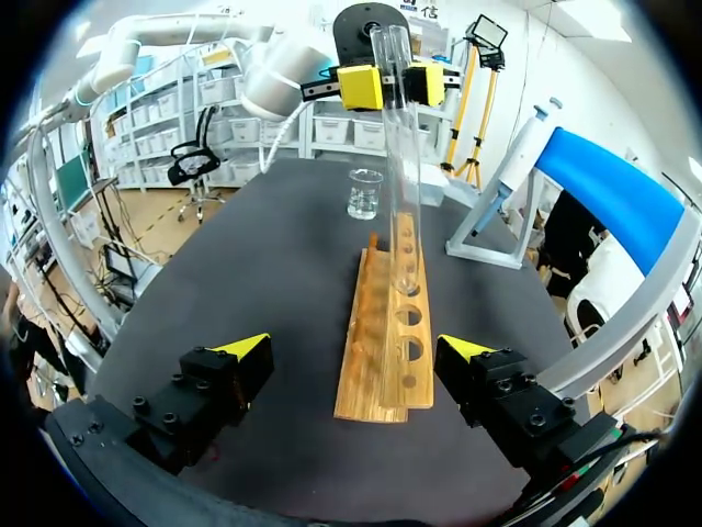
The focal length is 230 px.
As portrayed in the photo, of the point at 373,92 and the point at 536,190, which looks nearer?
the point at 373,92

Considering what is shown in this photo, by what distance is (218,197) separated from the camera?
1.998 metres

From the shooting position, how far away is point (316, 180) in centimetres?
57.8

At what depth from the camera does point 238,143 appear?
1.752m

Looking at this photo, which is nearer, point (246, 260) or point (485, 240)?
point (246, 260)

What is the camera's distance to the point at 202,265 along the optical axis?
31.0 centimetres

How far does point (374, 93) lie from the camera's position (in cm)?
9.0

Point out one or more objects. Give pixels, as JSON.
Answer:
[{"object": "rack", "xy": [386, 331]}, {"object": "pipette", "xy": [536, 131]}, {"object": "glass beaker", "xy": [364, 194]}, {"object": "test tube", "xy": [397, 154]}]

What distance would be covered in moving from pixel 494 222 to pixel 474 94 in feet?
6.496

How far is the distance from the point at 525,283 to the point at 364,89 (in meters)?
0.420

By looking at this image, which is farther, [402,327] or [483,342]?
[483,342]

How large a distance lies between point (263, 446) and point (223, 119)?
2.473 metres

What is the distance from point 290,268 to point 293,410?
0.652 ft

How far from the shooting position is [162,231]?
154.1 centimetres

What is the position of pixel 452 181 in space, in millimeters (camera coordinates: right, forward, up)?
(283, 608, 217)

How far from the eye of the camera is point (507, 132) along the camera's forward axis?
5.763 feet

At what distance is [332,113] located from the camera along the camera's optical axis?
1736 millimetres

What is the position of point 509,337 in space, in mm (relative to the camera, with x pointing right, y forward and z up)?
(214, 254, -112)
